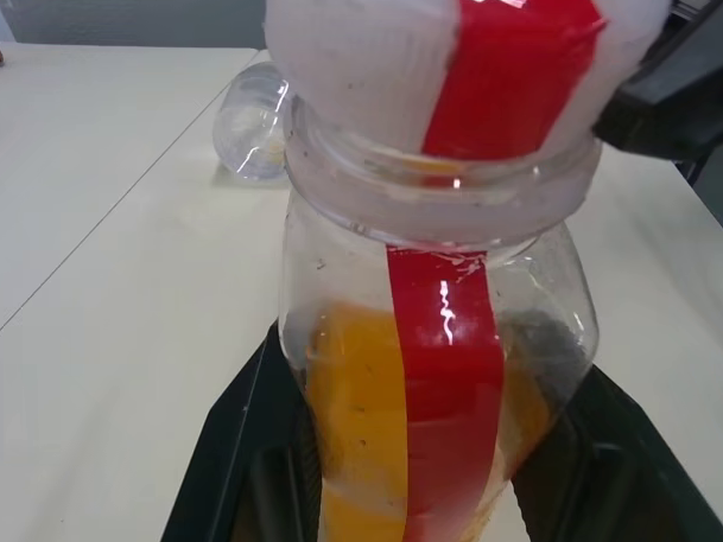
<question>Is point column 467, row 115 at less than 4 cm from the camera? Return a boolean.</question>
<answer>false</answer>
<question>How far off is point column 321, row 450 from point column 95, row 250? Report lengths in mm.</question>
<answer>263 mm</answer>
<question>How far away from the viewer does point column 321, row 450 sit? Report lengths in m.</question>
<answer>0.067 m</answer>
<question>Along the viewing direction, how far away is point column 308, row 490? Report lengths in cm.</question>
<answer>6.4 cm</answer>
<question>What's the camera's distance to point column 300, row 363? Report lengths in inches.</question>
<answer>2.6 in</answer>
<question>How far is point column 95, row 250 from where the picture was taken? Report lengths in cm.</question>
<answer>27.9 cm</answer>
